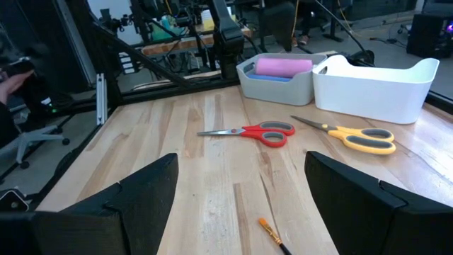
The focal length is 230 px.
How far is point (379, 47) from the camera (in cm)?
346.5
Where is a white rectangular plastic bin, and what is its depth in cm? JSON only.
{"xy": [375, 93], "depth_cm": 40.2}
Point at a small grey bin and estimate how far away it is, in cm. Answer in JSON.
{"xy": [291, 92], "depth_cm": 51.3}
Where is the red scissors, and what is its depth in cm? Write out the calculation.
Pixel: (270, 129)
Edges: (197, 134), (292, 134)
Size in the image = 292 − 197 = 95 px
True size ≈ 19.1 cm
Distance = focal length × true size / size in the image = 230 × 19.1 / 95 = 46.2 cm
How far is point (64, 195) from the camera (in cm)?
38.2
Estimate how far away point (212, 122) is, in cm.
52.0
